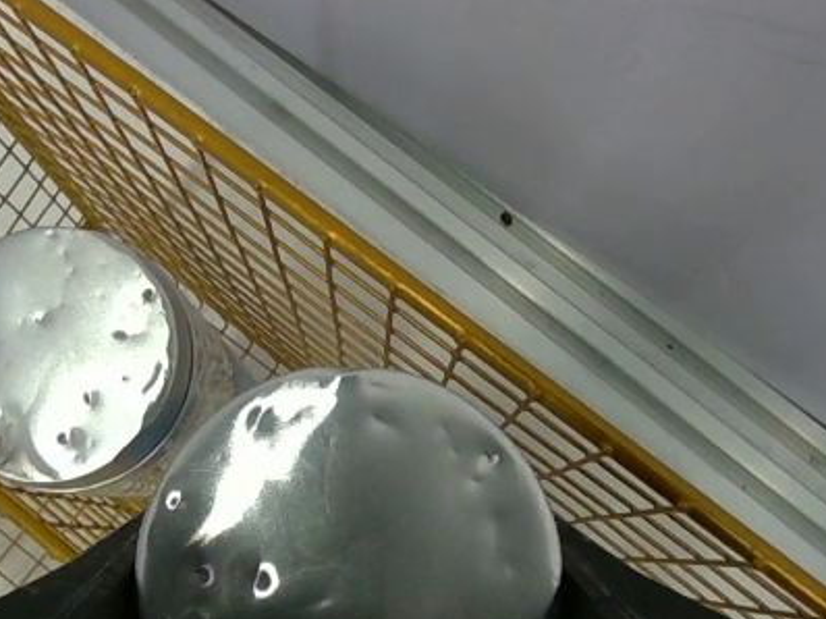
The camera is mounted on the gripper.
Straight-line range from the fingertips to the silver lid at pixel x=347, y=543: 4.6 cm.
